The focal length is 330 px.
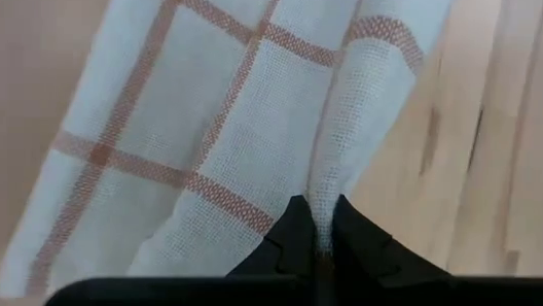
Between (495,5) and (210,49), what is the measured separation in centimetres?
19.8

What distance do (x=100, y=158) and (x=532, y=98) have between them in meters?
0.293

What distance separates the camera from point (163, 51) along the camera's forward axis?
0.134 m

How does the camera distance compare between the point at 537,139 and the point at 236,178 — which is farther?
the point at 537,139

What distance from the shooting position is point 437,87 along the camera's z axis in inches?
8.00

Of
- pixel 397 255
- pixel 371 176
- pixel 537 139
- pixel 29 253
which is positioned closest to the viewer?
pixel 397 255

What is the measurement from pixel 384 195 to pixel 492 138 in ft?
0.340

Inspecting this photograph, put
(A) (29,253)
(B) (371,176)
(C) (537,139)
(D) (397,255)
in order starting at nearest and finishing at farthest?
(D) (397,255), (A) (29,253), (B) (371,176), (C) (537,139)

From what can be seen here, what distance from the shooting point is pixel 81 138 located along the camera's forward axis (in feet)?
0.415

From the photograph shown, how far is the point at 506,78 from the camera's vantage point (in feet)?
0.749

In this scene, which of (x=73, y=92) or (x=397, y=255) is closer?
(x=397, y=255)

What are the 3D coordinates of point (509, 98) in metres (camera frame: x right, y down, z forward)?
(0.174, -0.040, 0.232)

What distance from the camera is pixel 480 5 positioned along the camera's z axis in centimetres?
20.9

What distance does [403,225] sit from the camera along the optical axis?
0.207 meters

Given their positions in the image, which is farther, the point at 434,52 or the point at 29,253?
the point at 434,52

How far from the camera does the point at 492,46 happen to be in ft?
0.714

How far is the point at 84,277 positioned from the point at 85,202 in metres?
0.030

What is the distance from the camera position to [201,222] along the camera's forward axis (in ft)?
0.418

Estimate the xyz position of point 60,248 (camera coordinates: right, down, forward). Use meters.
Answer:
(-0.079, 0.036, 0.128)

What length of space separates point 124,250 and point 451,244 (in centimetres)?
21.2

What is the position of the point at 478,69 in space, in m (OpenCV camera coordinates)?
(0.139, -0.056, 0.216)

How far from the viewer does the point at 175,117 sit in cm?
13.8

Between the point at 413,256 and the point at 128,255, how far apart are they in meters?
0.113
